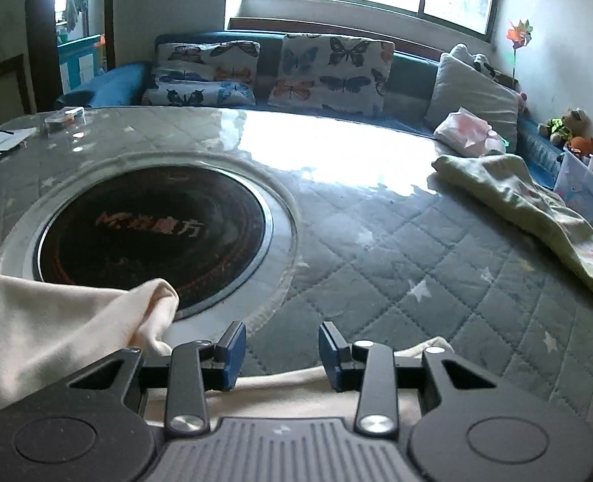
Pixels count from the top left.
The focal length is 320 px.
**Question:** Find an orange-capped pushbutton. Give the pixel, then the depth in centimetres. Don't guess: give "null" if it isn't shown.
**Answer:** null

**Question:** Tell me how far into the scene the spot at 350,178 sits, measured from the camera. Give it in centimetres.
**Answer:** ~38.5 cm

**Question:** Where in the image do you see a round black heater plate, and how far from the camera (in centimetres)? Don't guess: give "null" if it isn't shown.
**Answer:** 151,228, 28.0 cm

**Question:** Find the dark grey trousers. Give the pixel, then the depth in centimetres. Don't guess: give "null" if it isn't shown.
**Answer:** null

